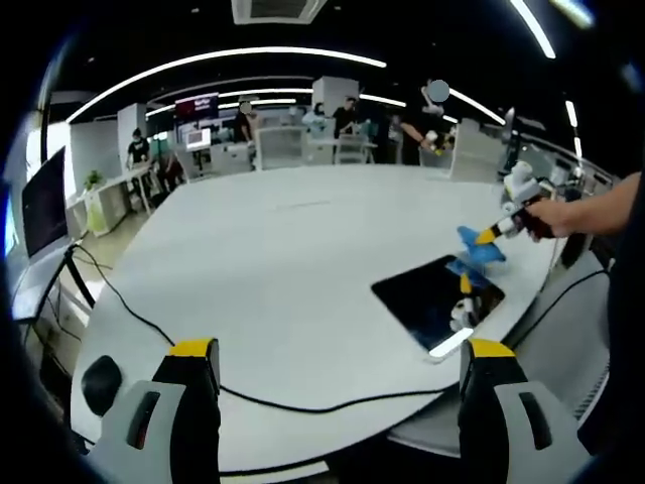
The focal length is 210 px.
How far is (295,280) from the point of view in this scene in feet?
1.118

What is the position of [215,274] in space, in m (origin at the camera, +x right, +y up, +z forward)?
(-0.213, -0.050, 0.338)

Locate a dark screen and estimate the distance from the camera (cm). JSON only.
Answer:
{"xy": [197, 106], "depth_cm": 189.9}

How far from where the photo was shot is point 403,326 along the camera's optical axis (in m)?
0.262

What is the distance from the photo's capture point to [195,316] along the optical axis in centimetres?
25.5

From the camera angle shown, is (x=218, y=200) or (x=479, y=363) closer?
(x=479, y=363)

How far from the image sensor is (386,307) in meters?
0.293

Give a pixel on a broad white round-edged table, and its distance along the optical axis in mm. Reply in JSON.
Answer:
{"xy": [292, 262], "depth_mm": 384}

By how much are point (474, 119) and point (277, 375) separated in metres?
5.919

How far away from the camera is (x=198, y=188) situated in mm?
840

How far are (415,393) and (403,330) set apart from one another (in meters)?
0.094

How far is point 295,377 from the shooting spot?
0.200 metres

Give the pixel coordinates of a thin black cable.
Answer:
(131,311)

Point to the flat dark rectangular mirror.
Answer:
[435, 298]

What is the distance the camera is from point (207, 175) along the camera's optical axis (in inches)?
89.28

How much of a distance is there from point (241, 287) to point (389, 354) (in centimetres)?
24.2

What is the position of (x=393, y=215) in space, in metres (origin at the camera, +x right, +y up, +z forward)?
(0.169, 0.089, 0.594)

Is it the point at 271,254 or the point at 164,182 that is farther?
the point at 164,182

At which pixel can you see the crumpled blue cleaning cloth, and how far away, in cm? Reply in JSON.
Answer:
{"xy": [476, 249], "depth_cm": 36.8}

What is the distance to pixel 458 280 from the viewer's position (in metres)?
0.341

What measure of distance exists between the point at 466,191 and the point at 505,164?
3.070 feet

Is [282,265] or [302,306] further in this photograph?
[282,265]
